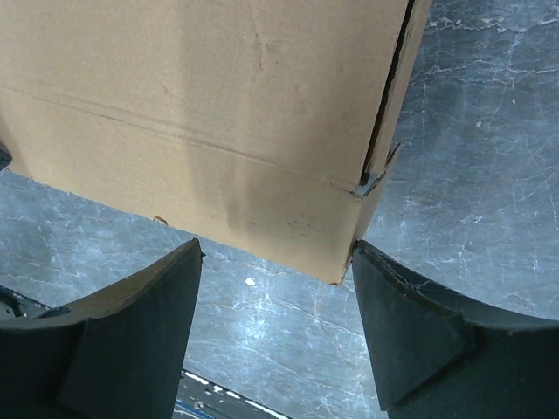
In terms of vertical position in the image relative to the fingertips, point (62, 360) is further down.
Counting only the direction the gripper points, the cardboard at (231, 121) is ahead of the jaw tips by 28 mm.
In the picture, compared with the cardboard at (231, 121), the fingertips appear lower.
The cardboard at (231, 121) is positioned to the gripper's left.
